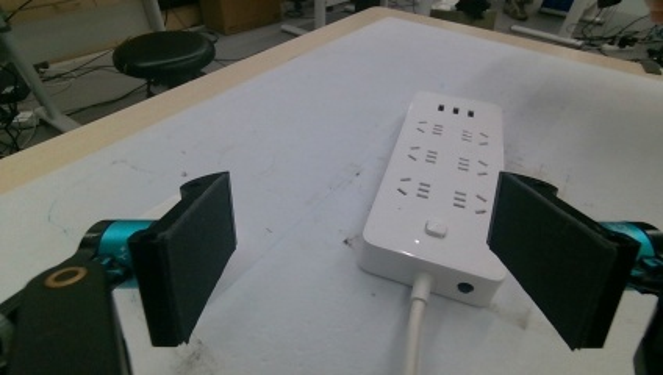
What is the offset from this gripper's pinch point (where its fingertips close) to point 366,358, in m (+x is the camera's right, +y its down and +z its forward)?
(0.009, 0.086, 0.070)

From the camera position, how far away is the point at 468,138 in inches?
11.55

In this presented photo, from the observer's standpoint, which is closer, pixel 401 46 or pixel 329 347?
pixel 329 347

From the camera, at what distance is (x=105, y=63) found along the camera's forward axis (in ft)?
6.068

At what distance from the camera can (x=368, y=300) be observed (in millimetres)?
209

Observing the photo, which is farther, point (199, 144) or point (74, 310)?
point (199, 144)

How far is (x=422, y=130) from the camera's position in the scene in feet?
0.985

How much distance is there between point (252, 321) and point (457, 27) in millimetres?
617

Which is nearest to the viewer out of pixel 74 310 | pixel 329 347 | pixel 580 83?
pixel 74 310

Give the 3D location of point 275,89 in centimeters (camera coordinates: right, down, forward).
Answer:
(-6.8, -11.9, 41.1)

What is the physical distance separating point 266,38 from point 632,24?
2.470 meters

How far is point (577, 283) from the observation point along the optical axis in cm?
7.2

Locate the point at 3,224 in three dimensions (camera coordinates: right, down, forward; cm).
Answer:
(-23.8, 2.7, 24.5)

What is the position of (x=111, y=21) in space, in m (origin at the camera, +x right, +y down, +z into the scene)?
(-1.059, -0.803, 1.620)

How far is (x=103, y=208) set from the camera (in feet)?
0.850

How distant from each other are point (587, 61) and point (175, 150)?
0.588 metres

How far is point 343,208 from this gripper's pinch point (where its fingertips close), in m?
0.154

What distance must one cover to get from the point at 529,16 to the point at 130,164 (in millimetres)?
3491

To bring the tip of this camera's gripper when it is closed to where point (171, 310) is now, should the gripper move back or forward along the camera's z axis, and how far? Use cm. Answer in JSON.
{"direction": "back", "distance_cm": 4.4}

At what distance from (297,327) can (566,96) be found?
43.6 cm

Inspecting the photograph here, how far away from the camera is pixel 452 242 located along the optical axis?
0.207 meters

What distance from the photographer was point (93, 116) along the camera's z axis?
151.3 cm

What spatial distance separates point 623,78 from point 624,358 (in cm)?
44.6

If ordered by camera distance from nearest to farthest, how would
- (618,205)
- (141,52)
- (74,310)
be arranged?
(74,310) → (618,205) → (141,52)

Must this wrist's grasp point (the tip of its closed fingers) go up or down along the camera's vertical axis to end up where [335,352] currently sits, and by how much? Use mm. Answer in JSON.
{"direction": "down", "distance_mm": 83}

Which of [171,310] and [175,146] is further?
[175,146]

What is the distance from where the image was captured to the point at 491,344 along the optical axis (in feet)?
0.629
